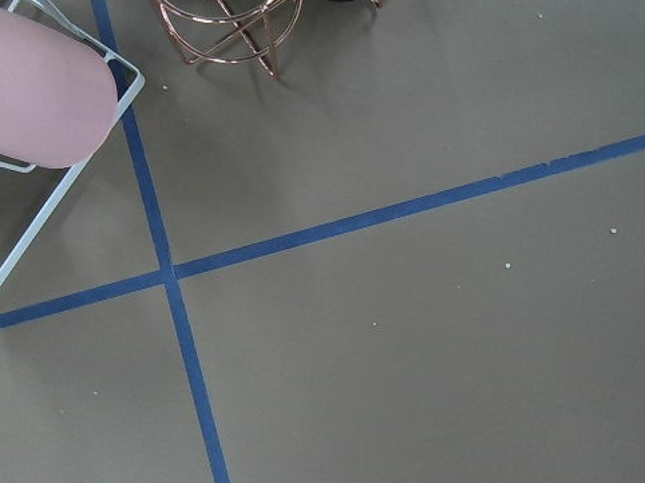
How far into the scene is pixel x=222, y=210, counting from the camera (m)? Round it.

0.42 m

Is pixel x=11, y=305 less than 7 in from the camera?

No

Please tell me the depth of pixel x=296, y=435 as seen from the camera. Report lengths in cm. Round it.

41 cm

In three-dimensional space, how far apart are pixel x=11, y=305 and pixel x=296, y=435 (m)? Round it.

0.21 m

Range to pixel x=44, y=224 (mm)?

413 mm

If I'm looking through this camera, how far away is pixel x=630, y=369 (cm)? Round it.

42 cm

